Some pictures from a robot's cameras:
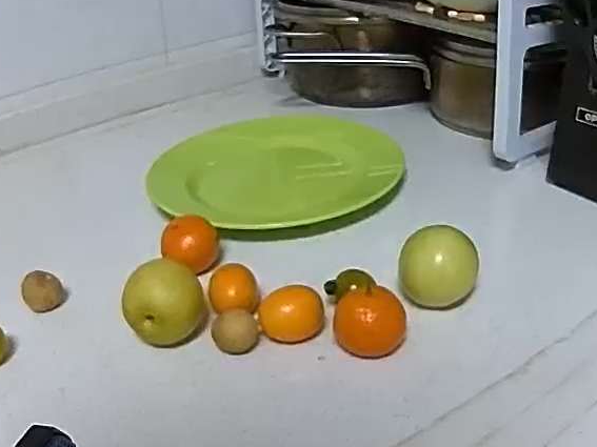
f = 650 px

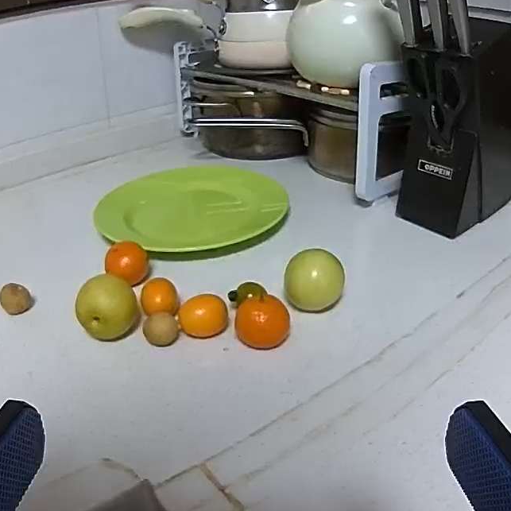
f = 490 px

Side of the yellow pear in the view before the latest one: left.
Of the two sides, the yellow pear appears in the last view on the left.
